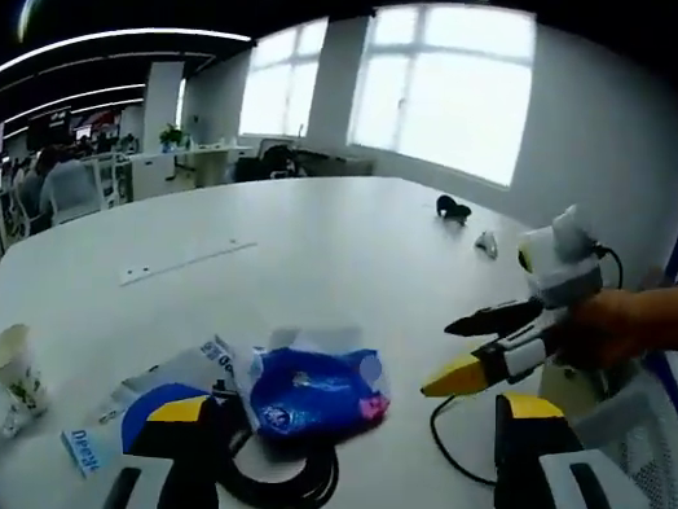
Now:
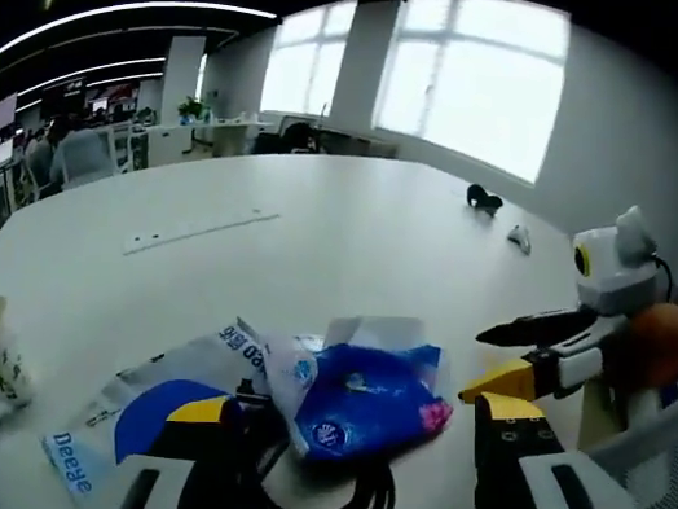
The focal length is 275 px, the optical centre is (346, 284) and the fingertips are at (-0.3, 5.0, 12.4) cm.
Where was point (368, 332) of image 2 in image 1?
[307, 339]
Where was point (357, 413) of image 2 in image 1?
[302, 402]
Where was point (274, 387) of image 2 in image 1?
[239, 384]
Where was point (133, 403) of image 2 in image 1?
[135, 404]
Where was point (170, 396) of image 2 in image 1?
[163, 396]
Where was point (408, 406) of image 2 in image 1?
[348, 398]
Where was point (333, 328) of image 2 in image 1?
[275, 336]
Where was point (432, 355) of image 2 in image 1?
[370, 357]
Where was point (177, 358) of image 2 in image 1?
[169, 367]
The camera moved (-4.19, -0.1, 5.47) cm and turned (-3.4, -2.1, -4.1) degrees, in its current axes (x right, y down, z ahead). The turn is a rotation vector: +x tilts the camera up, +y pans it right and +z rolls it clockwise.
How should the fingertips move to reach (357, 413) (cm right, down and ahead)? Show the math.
In image 1: (302, 402)
Lens distortion: too large to triangulate
Depth ~ 16.3 cm
Right of the camera ~ 0.7 cm
Down from the camera ~ 8.3 cm
From the fingertips = (right, down, depth) - fingertips = (0.7, 8.3, 16.3) - (-0.3, 5.0, 12.4) = (1.0, 3.3, 3.9) cm
Would the fingertips close on that exact spot? no
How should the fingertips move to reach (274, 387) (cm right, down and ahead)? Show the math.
In image 1: (239, 384)
Lens distortion: too large to triangulate
Depth ~ 15.4 cm
Right of the camera ~ -4.3 cm
Down from the camera ~ 6.2 cm
From the fingertips = (right, down, depth) - fingertips = (-4.3, 6.2, 15.4) - (-0.3, 5.0, 12.4) = (-4.0, 1.2, 3.0) cm
Would the fingertips close on that exact spot? no
